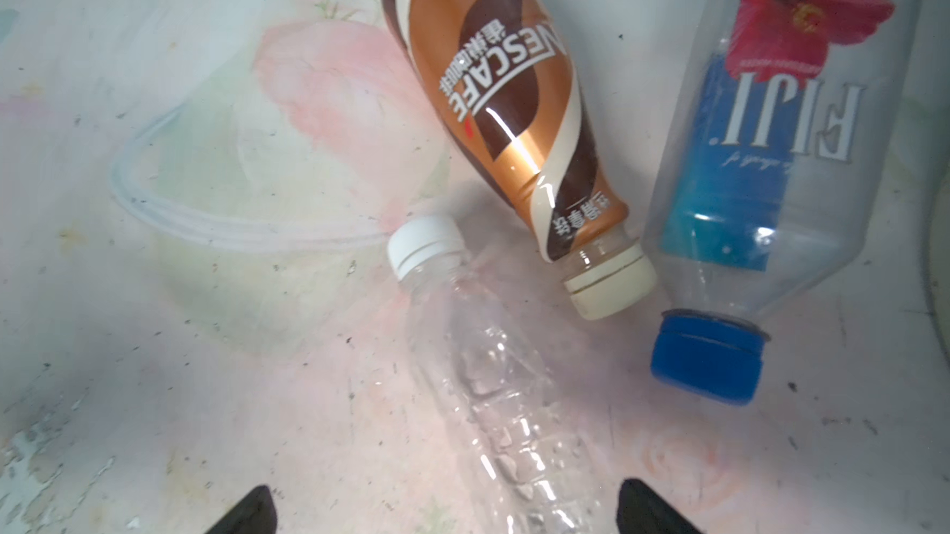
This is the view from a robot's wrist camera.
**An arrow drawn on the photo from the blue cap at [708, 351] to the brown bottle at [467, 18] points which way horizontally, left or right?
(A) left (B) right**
(A) left

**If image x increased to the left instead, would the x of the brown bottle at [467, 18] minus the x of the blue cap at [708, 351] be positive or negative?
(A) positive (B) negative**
(A) positive

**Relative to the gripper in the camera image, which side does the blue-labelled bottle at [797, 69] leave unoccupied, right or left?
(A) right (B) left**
(B) left

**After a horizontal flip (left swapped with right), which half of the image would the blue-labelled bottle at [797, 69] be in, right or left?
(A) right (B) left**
(B) left

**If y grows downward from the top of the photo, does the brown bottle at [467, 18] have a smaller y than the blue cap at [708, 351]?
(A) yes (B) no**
(A) yes

